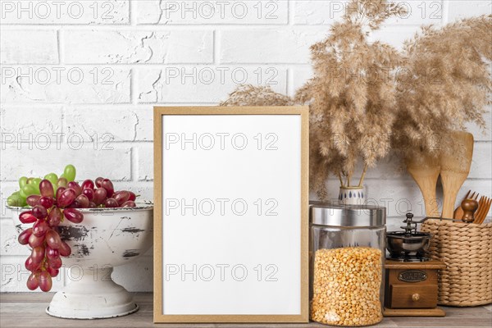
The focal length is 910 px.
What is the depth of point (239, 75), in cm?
159.9
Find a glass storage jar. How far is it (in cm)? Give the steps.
Pixel: (347, 264)
Endpoints: (347, 205), (347, 325)
Span in pixels = 325 − 205 = 120 px
Real span ≈ 17.8 cm
Distance = focal length × real span / span in pixels = 910 × 17.8 / 120 = 135.0 cm
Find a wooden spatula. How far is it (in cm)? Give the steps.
Pixel: (455, 169)
Endpoints: (444, 216), (462, 131)
Span in pixels = √((462 − 444)² + (216 − 131)²) = 87 px
Real span ≈ 14.8 cm
Distance = focal length × real span / span in pixels = 910 × 14.8 / 87 = 154.8 cm
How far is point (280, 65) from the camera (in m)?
1.602
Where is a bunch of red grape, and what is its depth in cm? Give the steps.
Pixel: (56, 215)
Endpoints: (25, 267), (100, 177)
Span in pixels = √((100 − 25)² + (267 − 177)²) = 117 px
Real span ≈ 17.2 cm
Distance = focal length × real span / span in pixels = 910 × 17.2 / 117 = 133.8 cm
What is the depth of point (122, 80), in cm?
160.2
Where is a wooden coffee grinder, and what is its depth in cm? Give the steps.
Pixel: (411, 274)
Endpoints: (407, 213), (413, 316)
Span in pixels = √((413 − 407)² + (316 − 213)²) = 103 px
Real span ≈ 15.9 cm
Distance = focal length × real span / span in pixels = 910 × 15.9 / 103 = 140.5 cm
